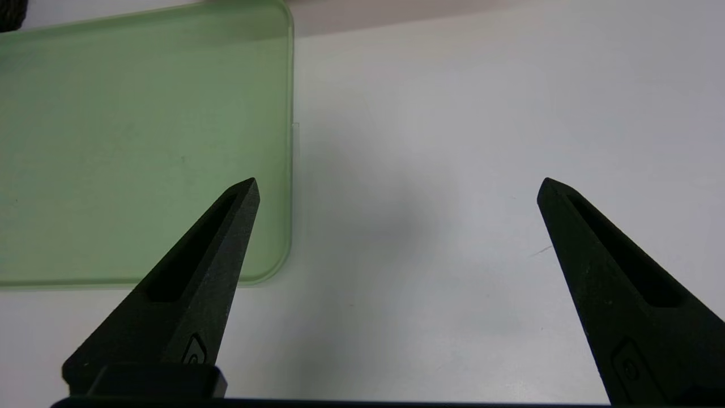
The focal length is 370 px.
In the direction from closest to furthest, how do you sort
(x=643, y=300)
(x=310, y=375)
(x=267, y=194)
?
1. (x=643, y=300)
2. (x=310, y=375)
3. (x=267, y=194)

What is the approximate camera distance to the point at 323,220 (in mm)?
309

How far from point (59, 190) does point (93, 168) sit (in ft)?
0.136

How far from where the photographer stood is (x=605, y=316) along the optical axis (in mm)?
82

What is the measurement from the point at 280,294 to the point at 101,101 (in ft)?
0.901

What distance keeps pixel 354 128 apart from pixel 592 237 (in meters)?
0.252

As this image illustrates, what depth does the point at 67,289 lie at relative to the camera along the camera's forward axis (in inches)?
13.23

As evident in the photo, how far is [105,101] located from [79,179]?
0.271ft

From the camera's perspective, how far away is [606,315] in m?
0.081

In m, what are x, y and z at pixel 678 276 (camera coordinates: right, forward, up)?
(0.222, 0.258, -0.050)

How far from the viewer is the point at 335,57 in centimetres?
33.6

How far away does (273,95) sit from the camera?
0.338m

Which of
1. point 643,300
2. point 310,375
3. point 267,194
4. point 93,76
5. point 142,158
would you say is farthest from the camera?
point 93,76

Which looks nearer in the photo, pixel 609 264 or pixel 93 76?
pixel 609 264

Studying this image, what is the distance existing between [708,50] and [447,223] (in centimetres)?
24.3

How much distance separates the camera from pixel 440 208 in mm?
294

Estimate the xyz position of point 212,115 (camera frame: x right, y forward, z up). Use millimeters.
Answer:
(-144, 345, 85)

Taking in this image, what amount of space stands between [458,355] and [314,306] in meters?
0.117

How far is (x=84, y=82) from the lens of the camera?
377 mm

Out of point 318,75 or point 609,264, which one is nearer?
point 609,264

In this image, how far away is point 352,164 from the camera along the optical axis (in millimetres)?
314

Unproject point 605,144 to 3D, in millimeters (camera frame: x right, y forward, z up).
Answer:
(186, 283, 48)

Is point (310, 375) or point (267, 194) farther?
point (267, 194)
